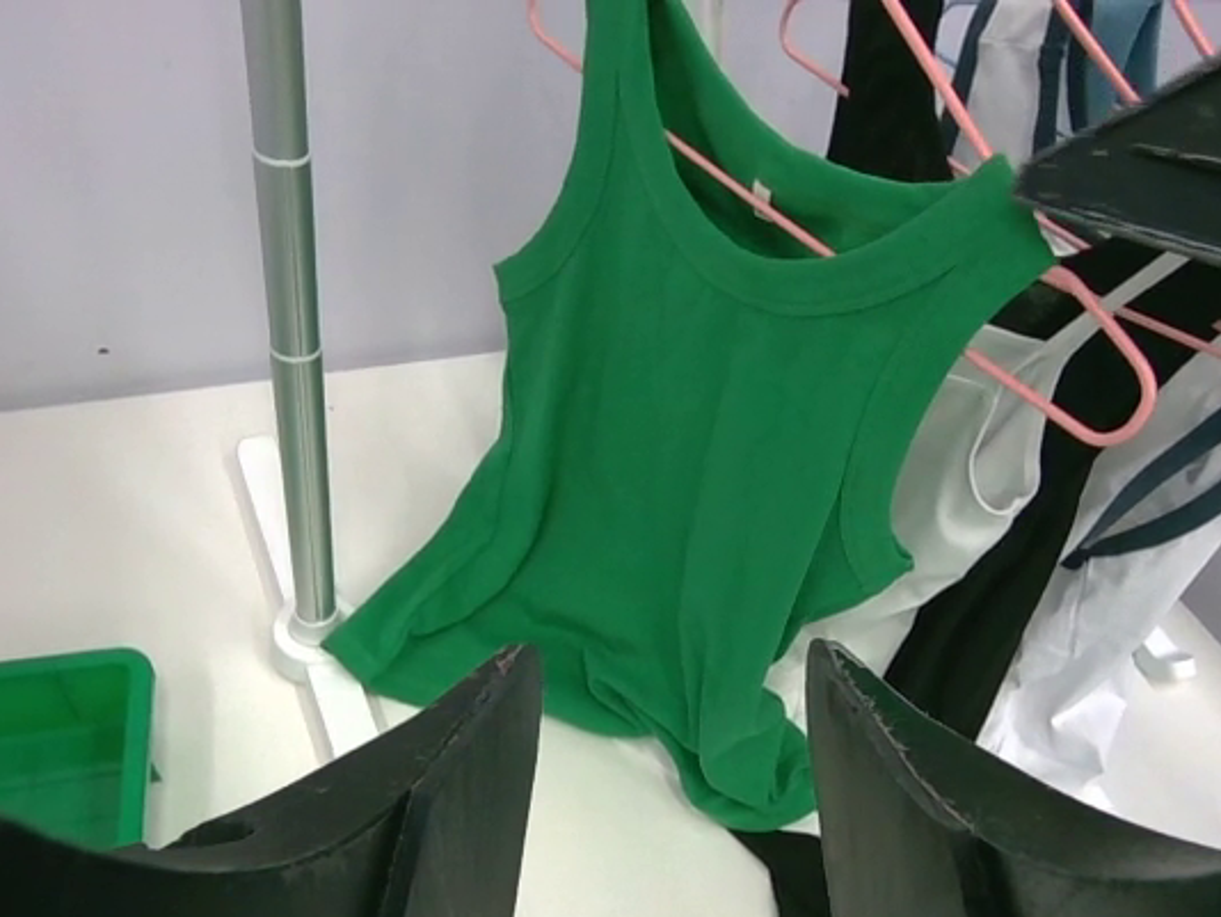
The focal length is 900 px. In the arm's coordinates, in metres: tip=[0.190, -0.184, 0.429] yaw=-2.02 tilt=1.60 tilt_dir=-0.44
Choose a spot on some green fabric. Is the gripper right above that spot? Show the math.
Green fabric: at (716, 394)
Where the gripper would land: below the picture
Offset right in the picture ≈ 0.052 m
Offset up in the picture ≈ 0.274 m
Picture right, in the arm's axes = (cos(yaw), sin(yaw)) = (cos(-2.02), sin(-2.02)) = (-0.434, -0.901)
Picture up, in the arm's axes = (-sin(yaw), cos(yaw)) = (0.901, -0.434)
Move = offset right × picture right + offset up × picture up = 0.052 × (-0.434, -0.901) + 0.274 × (0.901, -0.434) = (0.224, -0.166) m
Target = tip + move = (0.190, -0.184) + (0.224, -0.166) = (0.414, -0.350) m
Distance to move = √(0.224² + (-0.166)²) = 0.279 m
Lined up (within 0.02 m)? 0.279 ≥ 0.02, so no
